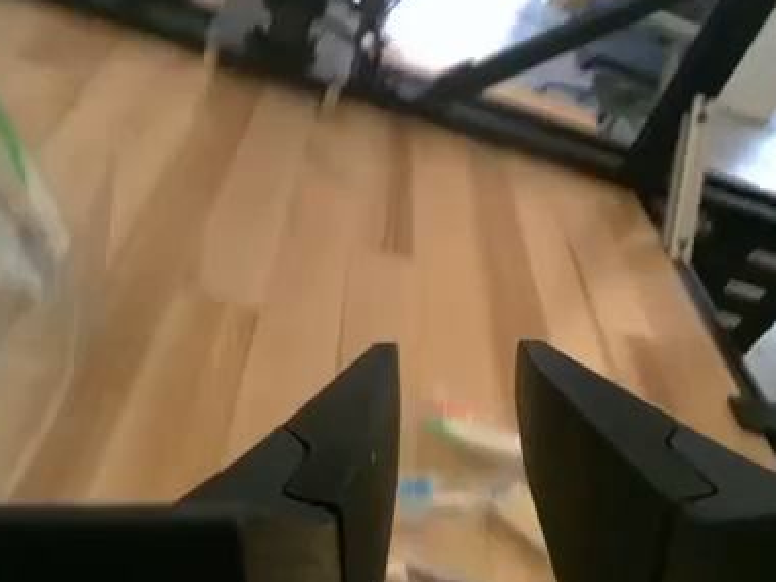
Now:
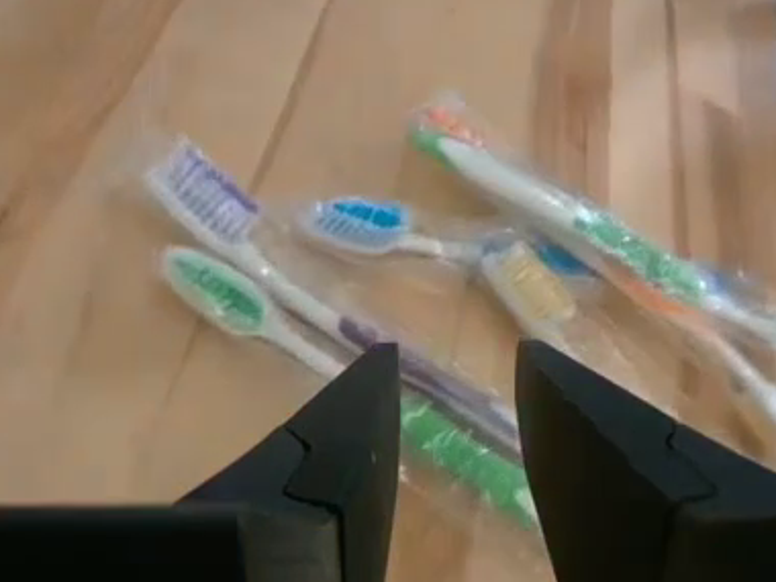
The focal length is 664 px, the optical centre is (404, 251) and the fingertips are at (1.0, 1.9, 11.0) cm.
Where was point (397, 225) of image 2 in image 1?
[429, 492]
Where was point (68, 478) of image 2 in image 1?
out of view
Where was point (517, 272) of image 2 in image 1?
[519, 504]
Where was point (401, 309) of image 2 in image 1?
[446, 553]
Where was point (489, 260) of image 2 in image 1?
[498, 499]
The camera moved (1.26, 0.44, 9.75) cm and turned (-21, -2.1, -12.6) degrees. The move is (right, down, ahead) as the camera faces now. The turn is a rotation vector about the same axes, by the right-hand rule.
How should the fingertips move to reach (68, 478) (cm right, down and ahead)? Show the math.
Match in image 1: out of view, so can't triangulate
Estimated depth ≈ 14.4 cm
Right of the camera = (x - centre x) · depth / focal length = (68 - 404) · 14.4 / 664 = -7.3 cm
Down from the camera = (y - centre y) · depth / focal length = (478 - 251) · 14.4 / 664 = 4.9 cm
Offset = (right, down, depth) - fingertips = (-7.3, 4.9, 14.4) - (1.0, 1.9, 11.0) = (-8.3, 3.0, 3.4) cm
Between the fingers? no
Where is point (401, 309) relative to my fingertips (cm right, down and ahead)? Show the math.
Match in image 1: (446, 553)
Lens distortion: small
Without the rotation = (446, 553) rotated by (21, 2.1, 12.6) degrees = (430, 297)
Parallax in x = 430 - 401 = 29 px
Pixels from centre = 430 - 404 = 26 px
Depth = (focal length · move right - pixels from centre · move ahead) / parallax = (664 · 1.26 - 26 · 9.75) / 29 = (836.64 - 253.5) / 29 = 583.14 / 29 = 20.1 cm
Right of the camera = (x - centre x) · depth / focal length = (401 - 404) · 20.1 / 664 = -0.1 cm
Down from the camera = (y - centre y) · depth / focal length = (309 - 251) · 20.1 / 664 = 1.8 cm
Offset = (right, down, depth) - fingertips = (-0.1, 1.8, 20.1) - (1.0, 1.9, 11.0) = (-1.1, -0.1, 9.1) cm
Between the fingers? no
